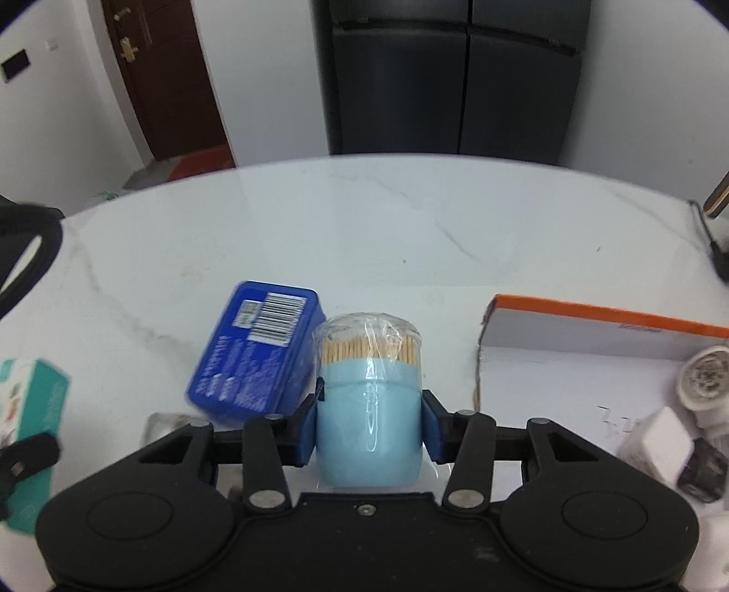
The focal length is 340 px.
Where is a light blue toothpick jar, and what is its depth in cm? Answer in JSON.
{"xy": [368, 410], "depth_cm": 11.2}
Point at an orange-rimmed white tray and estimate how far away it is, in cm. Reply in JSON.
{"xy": [606, 318], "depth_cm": 16.9}
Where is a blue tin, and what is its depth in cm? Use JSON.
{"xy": [257, 355], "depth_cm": 17.8}
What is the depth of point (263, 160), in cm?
107.8
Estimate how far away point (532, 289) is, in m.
0.24
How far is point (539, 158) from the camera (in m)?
1.04
